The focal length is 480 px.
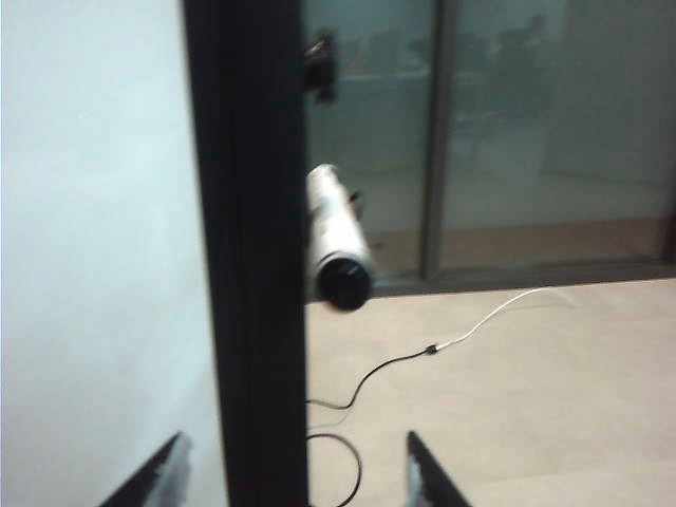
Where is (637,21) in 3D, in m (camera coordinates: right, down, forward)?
(0.991, -0.778, 1.621)

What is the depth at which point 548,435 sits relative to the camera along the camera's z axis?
1265 millimetres

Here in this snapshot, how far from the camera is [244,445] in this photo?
207 mm

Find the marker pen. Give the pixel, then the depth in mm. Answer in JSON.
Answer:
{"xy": [336, 238], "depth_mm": 138}

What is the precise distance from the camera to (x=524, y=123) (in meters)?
1.721

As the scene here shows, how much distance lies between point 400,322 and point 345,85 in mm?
858

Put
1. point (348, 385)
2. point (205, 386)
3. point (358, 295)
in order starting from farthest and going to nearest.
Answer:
point (348, 385) → point (205, 386) → point (358, 295)

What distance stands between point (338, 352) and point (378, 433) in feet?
1.211

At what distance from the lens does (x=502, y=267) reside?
1.948m

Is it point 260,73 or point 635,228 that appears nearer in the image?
point 260,73

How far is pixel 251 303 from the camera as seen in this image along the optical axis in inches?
6.88

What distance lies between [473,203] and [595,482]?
3.304 ft

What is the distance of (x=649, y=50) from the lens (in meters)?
1.665

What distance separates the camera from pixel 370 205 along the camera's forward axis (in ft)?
5.908

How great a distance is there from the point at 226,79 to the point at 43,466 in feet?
0.600

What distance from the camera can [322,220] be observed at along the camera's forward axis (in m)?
0.157

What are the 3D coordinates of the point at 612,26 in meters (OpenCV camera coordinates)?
(0.902, -0.757, 1.619)

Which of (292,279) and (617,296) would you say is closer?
(292,279)
